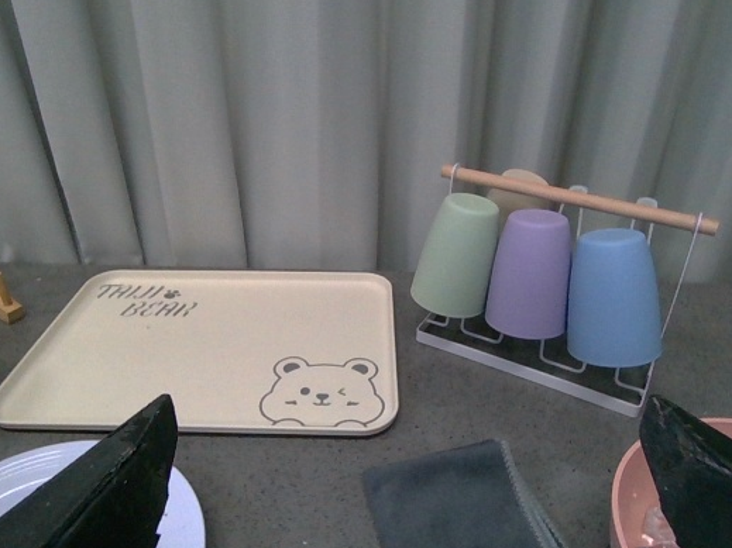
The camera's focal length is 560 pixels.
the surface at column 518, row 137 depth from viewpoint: 68.3 cm
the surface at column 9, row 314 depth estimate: 63.3 cm
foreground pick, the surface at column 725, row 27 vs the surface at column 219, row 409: the surface at column 219, row 409
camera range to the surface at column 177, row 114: 63.1 cm
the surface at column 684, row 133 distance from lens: 69.0 cm
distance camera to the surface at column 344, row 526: 40.8 cm
